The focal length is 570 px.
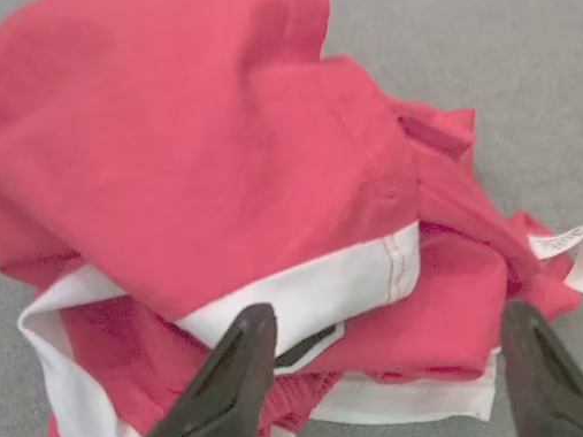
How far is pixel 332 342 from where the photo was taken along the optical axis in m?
0.214

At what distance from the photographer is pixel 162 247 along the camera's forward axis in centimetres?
19.6

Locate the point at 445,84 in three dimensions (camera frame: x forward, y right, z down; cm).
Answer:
(38.3, 10.5, -9.1)

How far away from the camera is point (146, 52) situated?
22.4 centimetres

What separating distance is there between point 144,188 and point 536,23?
357 mm

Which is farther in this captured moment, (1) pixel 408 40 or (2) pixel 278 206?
(1) pixel 408 40

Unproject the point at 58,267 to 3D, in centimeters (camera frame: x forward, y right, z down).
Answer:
(23.7, -8.8, 1.9)

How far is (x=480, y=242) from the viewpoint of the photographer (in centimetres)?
24.1

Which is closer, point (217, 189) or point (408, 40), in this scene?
point (217, 189)

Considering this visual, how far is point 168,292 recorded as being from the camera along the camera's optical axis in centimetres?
19.0

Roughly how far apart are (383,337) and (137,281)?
0.302 feet

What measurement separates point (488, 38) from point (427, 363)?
11.41 inches

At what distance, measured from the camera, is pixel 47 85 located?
229 mm

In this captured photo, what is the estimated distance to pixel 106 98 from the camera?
21.9 centimetres

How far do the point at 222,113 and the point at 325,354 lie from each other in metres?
0.096

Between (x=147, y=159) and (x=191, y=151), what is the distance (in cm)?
1.5

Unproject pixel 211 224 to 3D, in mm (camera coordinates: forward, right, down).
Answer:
(198, -26, 3)

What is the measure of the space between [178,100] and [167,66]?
17 mm

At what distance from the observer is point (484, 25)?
0.420 m

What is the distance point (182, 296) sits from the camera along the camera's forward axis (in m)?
0.188
